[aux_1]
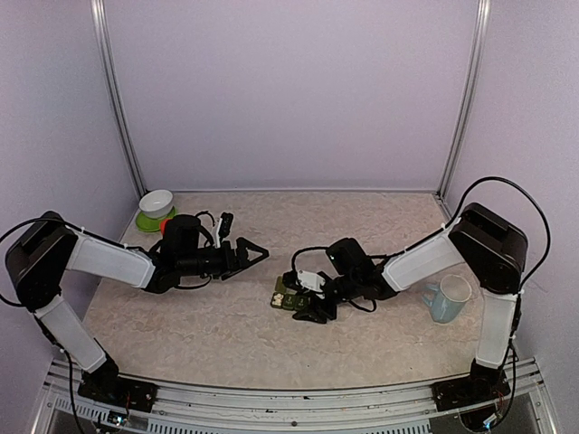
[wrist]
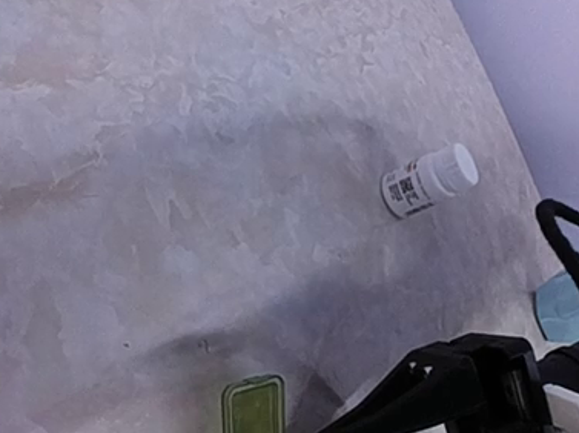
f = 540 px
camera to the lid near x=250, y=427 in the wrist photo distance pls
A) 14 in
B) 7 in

B

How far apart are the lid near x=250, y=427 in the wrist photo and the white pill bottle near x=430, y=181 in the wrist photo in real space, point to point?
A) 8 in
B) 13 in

A

